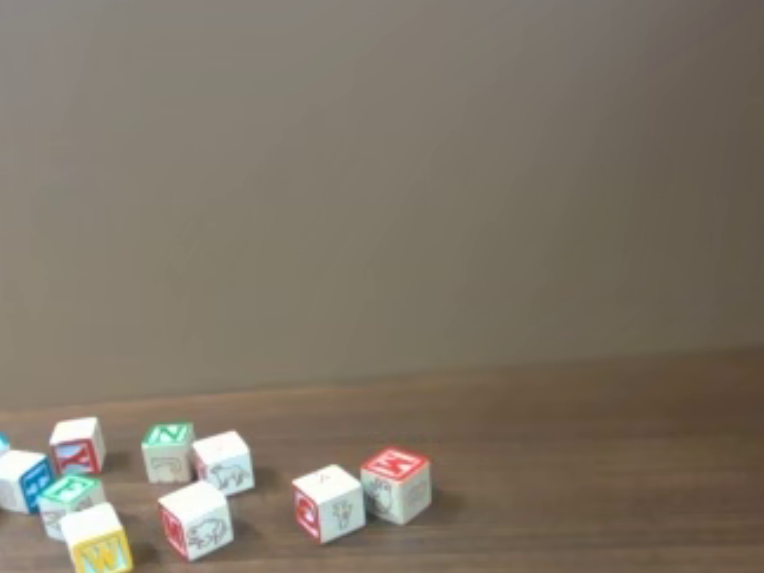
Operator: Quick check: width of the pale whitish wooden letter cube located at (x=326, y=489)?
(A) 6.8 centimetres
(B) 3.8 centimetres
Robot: (B) 3.8 centimetres
